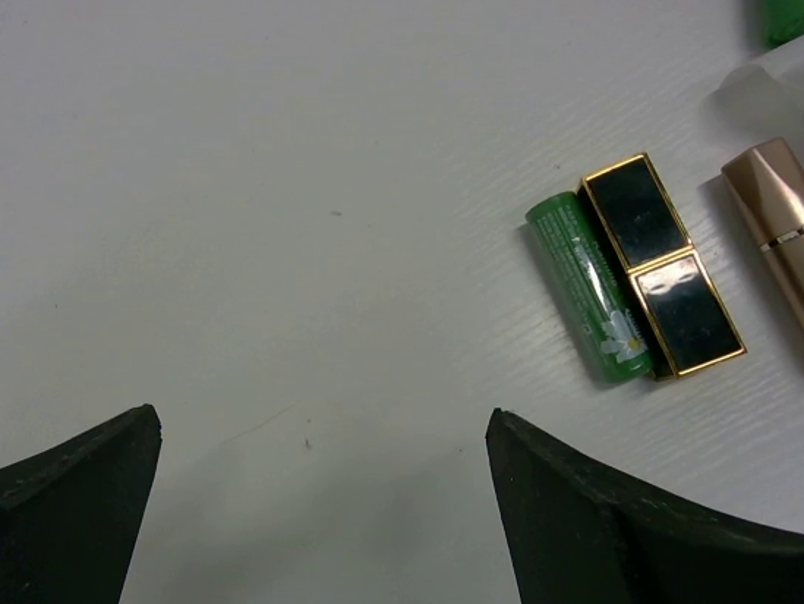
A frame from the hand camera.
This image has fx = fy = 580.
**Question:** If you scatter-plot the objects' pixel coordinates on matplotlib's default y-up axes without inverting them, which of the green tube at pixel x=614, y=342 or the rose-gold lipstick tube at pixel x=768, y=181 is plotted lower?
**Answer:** The rose-gold lipstick tube

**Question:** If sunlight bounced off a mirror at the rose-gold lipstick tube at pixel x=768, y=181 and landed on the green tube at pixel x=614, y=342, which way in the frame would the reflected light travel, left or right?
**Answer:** Left

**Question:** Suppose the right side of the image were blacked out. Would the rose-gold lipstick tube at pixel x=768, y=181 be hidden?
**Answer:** Yes

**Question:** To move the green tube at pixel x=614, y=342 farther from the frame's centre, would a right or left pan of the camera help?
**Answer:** Left

